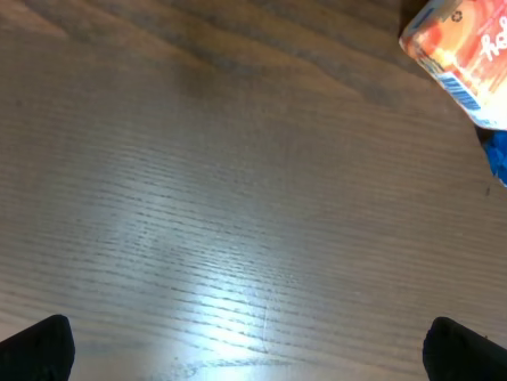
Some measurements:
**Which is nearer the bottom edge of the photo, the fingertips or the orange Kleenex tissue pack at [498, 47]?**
The fingertips.

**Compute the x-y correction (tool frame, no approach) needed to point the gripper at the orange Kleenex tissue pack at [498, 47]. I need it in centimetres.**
12.0 centimeters right and 6.3 centimeters up.

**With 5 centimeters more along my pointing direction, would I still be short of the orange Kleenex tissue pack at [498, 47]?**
Yes.

